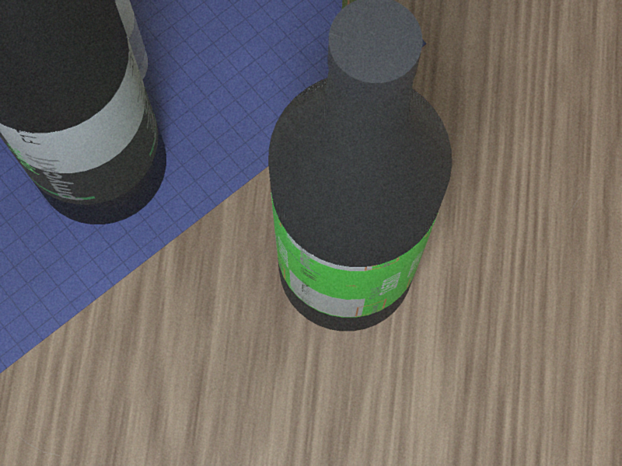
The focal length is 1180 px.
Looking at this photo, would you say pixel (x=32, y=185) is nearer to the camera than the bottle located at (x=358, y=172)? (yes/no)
no
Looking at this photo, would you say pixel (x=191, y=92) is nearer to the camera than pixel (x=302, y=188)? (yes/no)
no
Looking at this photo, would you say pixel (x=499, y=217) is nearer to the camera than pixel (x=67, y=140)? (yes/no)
no
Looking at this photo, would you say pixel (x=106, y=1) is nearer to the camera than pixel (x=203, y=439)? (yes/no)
yes
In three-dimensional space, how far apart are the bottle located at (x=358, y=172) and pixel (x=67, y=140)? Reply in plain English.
The distance is about 16.2 cm.
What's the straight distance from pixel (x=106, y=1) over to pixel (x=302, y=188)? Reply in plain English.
roughly 12.0 cm
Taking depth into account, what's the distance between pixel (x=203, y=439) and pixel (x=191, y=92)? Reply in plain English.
Around 20.2 cm, point to point.
